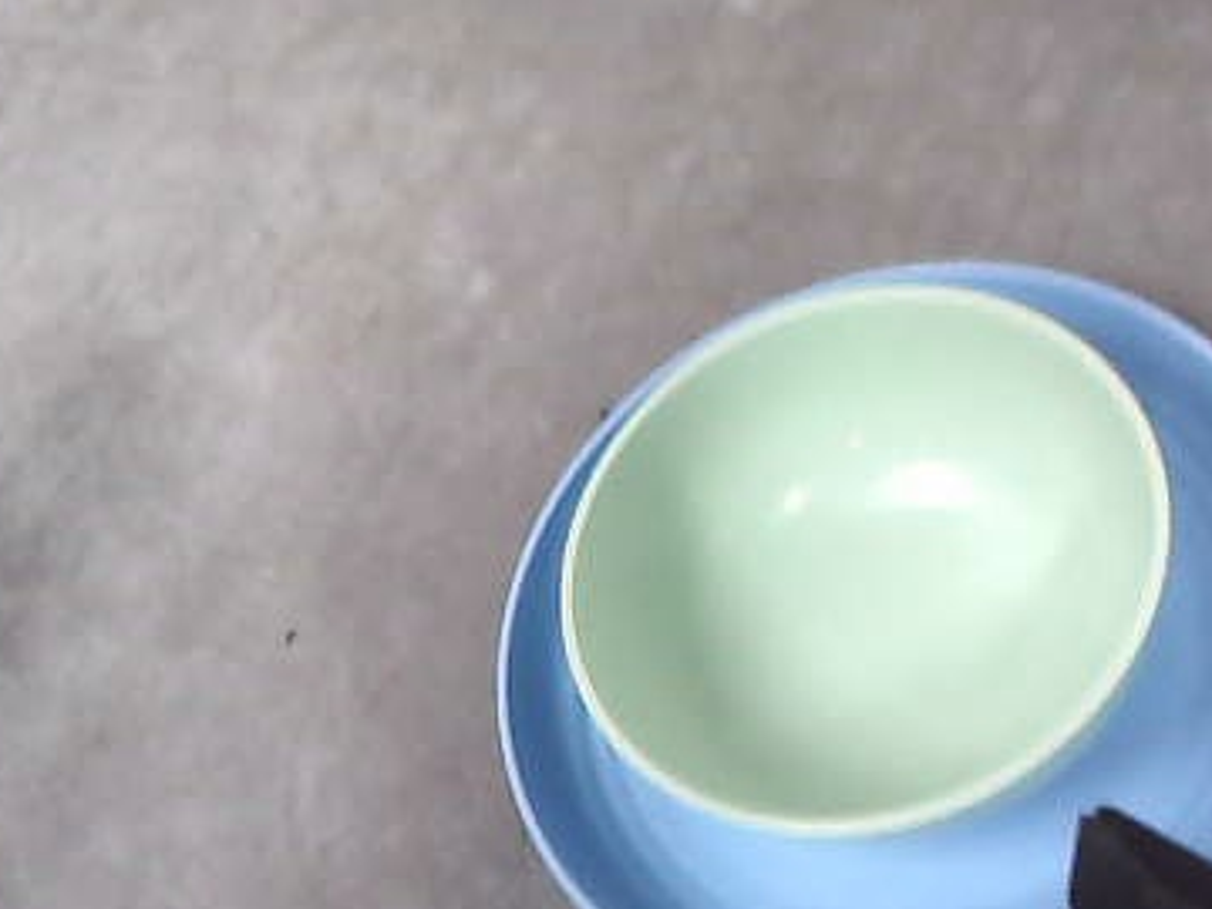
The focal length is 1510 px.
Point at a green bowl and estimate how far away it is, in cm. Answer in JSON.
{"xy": [866, 567], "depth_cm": 39.7}
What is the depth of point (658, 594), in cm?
38.6
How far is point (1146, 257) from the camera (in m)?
0.402
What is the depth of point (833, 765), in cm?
37.0
